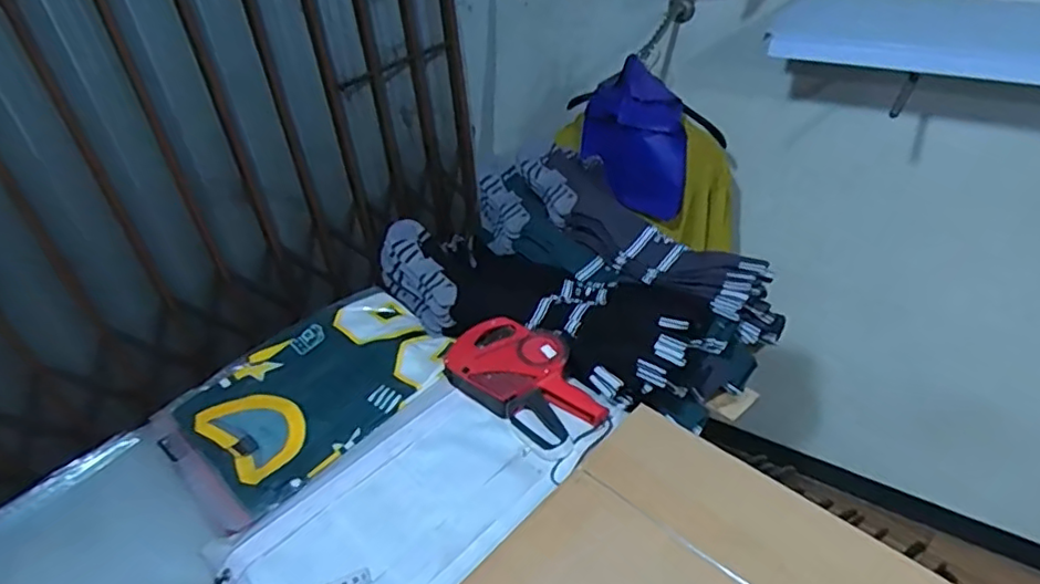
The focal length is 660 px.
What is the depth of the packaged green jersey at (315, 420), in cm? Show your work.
Edges: (188, 483), (418, 321)
True size ≈ 41.0 cm
Size in the image = √((418 - 188)² + (483 - 321)²) = 281 px
Depth = focal length × true size / size in the image = 660 × 41.0 / 281 = 96.3 cm
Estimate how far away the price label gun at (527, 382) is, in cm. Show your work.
Edges: (464, 332), (599, 427)
True size ≈ 21.9 cm
Size in the image = √((599 - 464)² + (427 - 332)²) = 165 px
Depth = focal length × true size / size in the image = 660 × 21.9 / 165 = 87.6 cm
